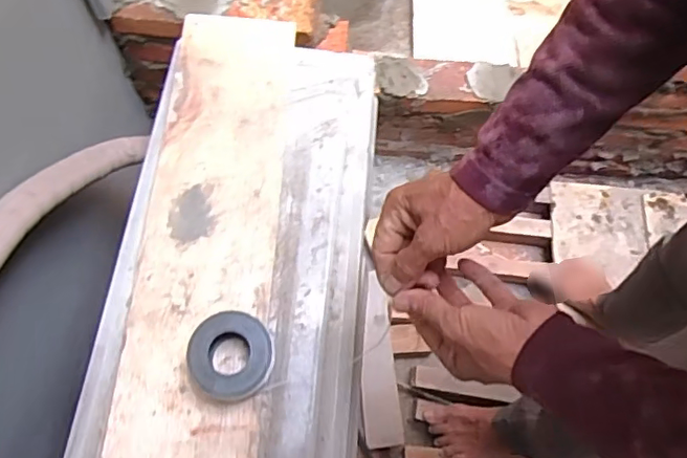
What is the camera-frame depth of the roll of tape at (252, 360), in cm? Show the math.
Edge pixels: (229, 310), (229, 403)
Actual size parallel to the image plane ≈ 9.5 cm
Size in the image = 403 - 310 = 93 px
Focal length ≈ 590 px
Distance from the camera = focal length · actual size / size in the image = 590 · 9.5 / 93 = 60.3 cm
